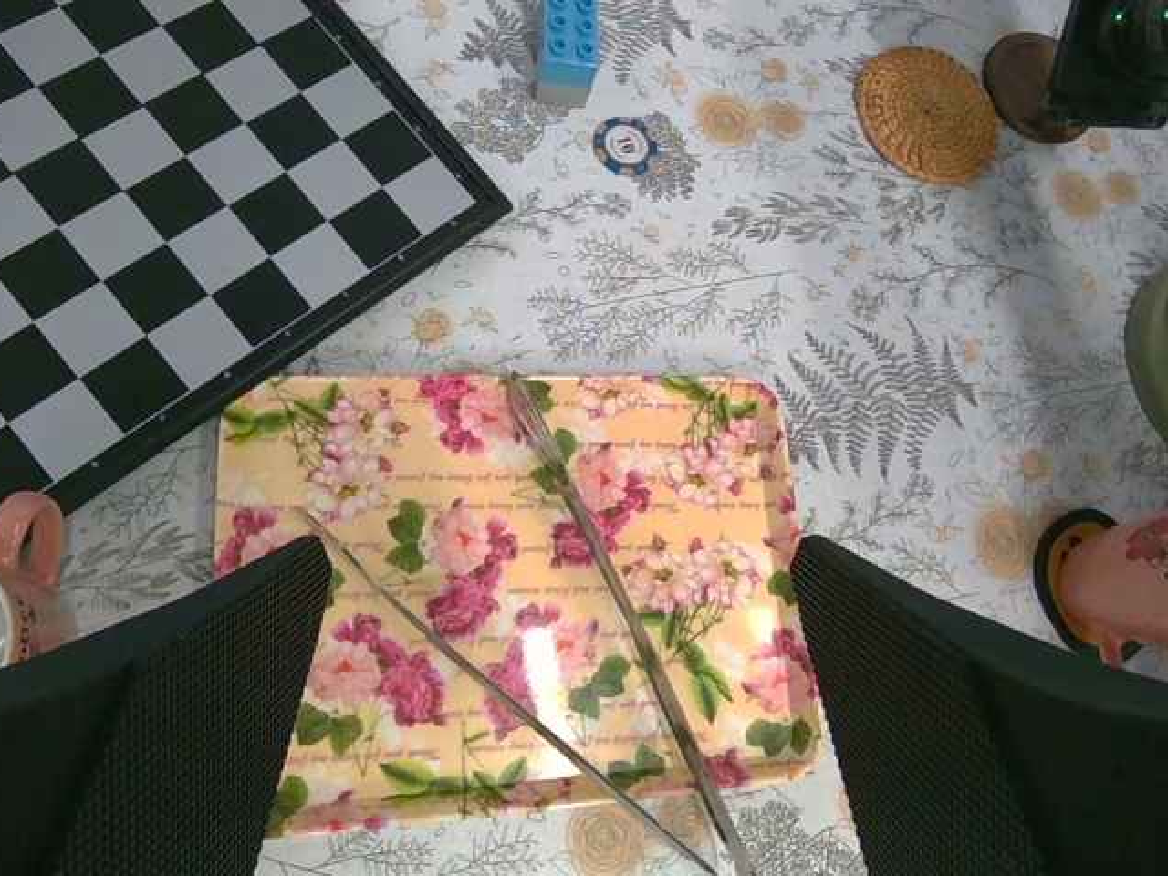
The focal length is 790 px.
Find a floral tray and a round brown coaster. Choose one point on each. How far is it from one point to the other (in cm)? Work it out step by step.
Floral tray: at (396, 455), depth ≈ 40.4 cm
Round brown coaster: at (922, 101), depth ≈ 53.6 cm
Difference across the image ≈ 41.0 cm
Depth difference = 53.6 - 40.4 = 13.2 cm
Distance = sqrt(difference across the image^2 + depth difference^2) = sqrt(41.0^2 + 13.2^2) = 43.1 cm
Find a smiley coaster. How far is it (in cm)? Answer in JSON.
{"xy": [1084, 524], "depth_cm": 47.9}
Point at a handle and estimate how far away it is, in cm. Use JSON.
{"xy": [26, 515], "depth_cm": 30.5}
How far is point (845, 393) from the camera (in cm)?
47.1
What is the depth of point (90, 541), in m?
0.370
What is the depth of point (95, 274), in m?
0.380
